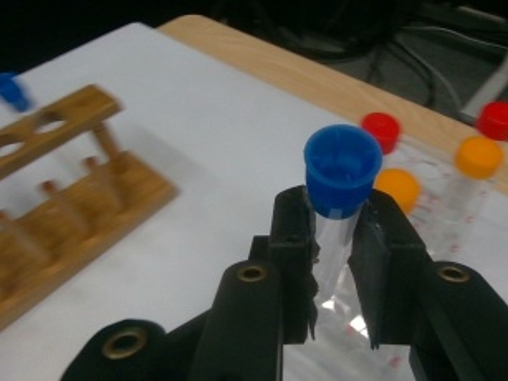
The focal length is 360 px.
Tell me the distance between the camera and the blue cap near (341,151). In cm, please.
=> Roughly 6.7 cm from the viewpoint.
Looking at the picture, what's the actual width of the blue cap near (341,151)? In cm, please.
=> I'd put it at 1.3 cm.
